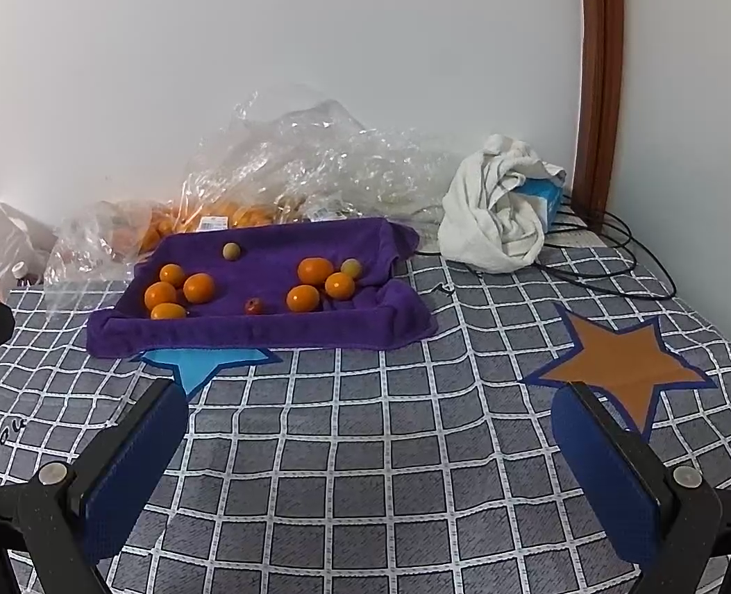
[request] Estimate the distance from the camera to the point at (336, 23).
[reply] 54.1 cm.
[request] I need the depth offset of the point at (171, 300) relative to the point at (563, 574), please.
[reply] 26.2 cm.
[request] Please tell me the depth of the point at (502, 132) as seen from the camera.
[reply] 65.4 cm.
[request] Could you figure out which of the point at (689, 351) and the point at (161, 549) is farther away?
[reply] The point at (689, 351).
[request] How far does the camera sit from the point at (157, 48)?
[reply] 53.8 cm.
